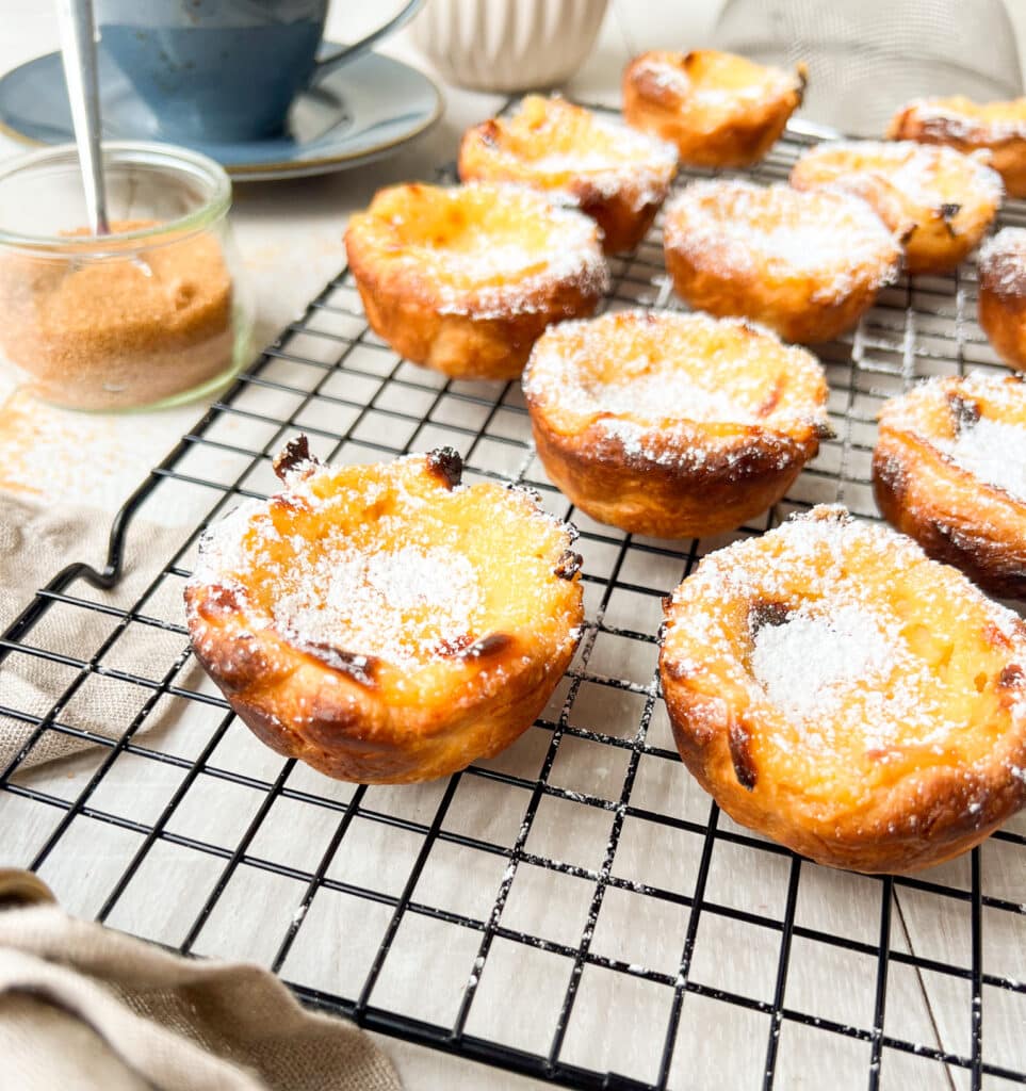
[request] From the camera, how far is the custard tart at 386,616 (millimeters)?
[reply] 321
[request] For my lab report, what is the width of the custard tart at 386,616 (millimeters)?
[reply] 74
